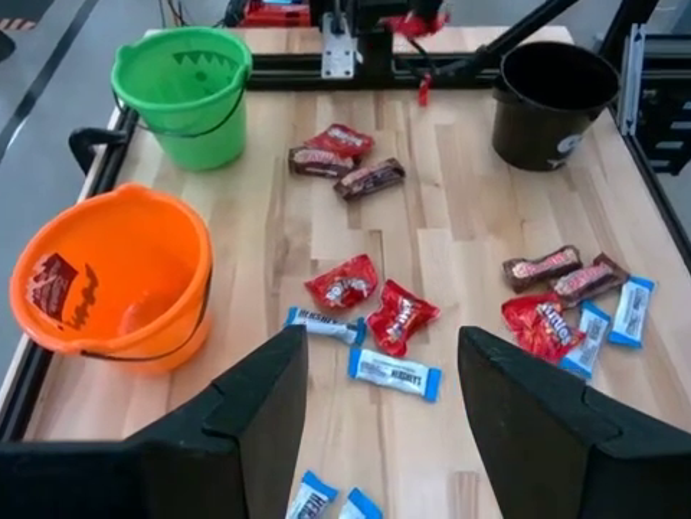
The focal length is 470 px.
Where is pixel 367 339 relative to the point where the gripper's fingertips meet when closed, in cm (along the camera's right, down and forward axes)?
(1.4, 6.6, 39.1)

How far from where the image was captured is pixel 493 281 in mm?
546

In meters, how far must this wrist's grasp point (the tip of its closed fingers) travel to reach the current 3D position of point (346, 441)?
0.368

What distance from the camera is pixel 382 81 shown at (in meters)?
0.740

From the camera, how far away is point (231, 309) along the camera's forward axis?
0.525 m

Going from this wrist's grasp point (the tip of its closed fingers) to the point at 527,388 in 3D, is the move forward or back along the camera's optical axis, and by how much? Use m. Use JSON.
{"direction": "back", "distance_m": 0.035}

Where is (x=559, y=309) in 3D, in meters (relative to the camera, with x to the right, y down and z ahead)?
(0.227, 0.053, 0.494)

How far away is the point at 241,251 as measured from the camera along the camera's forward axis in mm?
570

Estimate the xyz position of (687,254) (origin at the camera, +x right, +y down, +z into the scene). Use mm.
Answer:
(418, -6, 568)

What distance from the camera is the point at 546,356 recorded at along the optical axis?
1.576ft

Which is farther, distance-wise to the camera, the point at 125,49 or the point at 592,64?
the point at 592,64

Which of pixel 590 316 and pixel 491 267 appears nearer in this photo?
pixel 590 316

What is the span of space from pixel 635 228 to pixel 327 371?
431 millimetres

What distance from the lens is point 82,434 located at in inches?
17.61

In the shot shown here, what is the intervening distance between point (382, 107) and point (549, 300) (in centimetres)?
39.4

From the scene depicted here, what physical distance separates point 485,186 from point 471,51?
1.010ft

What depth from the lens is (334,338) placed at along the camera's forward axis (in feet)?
1.654

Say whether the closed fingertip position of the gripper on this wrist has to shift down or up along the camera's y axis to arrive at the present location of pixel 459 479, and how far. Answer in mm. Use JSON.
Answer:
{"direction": "down", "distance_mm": 182}

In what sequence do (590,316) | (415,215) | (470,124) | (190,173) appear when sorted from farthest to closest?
(470,124), (190,173), (415,215), (590,316)

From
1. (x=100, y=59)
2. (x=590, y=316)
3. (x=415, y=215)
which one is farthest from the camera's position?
(x=100, y=59)

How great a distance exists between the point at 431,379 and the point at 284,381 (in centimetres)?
41.8

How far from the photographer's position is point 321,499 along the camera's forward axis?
0.408m

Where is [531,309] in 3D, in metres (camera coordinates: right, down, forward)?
(0.199, 0.053, 0.498)

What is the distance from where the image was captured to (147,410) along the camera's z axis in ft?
1.511

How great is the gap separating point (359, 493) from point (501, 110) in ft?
1.601

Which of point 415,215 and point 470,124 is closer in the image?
point 415,215

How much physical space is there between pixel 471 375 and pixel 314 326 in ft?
1.330
